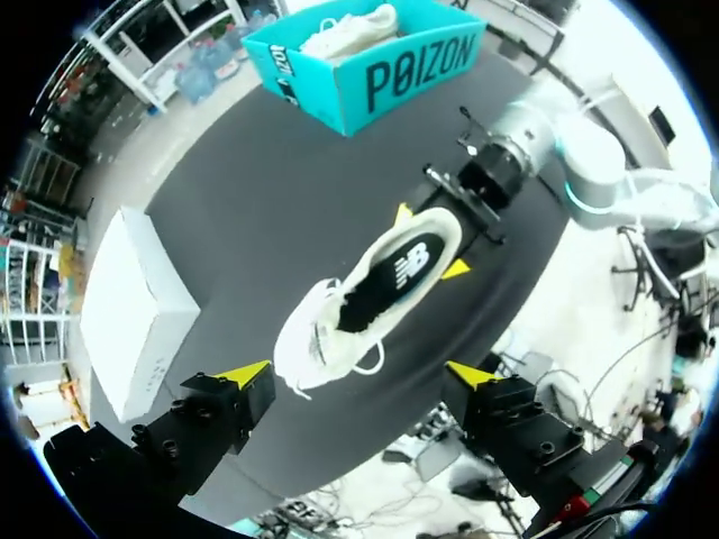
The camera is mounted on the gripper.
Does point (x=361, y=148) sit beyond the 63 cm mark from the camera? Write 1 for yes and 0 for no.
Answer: 0
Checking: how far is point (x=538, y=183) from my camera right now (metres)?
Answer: Point (x=538, y=183) sits about 0.332 m away.
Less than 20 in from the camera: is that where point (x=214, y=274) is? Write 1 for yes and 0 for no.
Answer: 1
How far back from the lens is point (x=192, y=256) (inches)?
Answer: It's roughly 13.9 in from the lens.
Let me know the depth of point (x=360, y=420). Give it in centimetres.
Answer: 31.5 cm, roughly.
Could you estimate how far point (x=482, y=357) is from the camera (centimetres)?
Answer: The depth is 31.4 cm.
